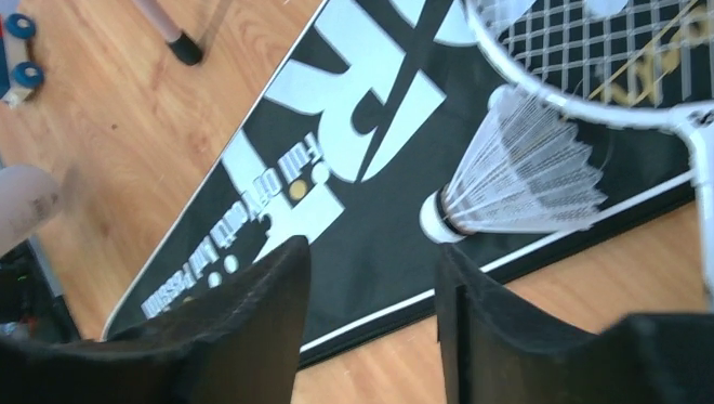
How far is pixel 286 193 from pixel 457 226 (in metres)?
0.13

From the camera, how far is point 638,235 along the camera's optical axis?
197 mm

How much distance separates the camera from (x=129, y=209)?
17.73 inches

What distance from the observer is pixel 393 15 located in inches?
10.15

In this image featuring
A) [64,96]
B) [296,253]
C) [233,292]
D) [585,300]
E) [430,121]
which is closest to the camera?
[233,292]

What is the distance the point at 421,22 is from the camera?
0.25m

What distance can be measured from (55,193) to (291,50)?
1.108ft

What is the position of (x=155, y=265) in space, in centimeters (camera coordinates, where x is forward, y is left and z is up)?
(39.3, 16.4, -5.2)

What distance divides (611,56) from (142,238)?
1.324ft

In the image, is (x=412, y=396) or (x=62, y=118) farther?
(x=62, y=118)

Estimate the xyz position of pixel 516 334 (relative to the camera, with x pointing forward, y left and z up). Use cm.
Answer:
(7.1, -2.5, -2.1)

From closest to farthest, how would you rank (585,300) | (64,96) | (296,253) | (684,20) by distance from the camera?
(296,253)
(684,20)
(585,300)
(64,96)

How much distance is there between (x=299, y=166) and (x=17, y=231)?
0.32 m

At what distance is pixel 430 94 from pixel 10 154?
2.016ft

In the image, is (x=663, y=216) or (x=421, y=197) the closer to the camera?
(x=663, y=216)

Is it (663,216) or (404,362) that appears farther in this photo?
(404,362)

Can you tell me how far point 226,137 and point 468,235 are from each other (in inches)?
8.62

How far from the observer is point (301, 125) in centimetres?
29.8

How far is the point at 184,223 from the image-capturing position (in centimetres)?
37.0

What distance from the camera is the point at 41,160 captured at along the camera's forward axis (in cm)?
56.7

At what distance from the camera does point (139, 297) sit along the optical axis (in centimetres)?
40.5

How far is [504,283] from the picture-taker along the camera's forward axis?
228mm

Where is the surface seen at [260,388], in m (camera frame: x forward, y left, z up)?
(0.099, 0.020, -0.039)
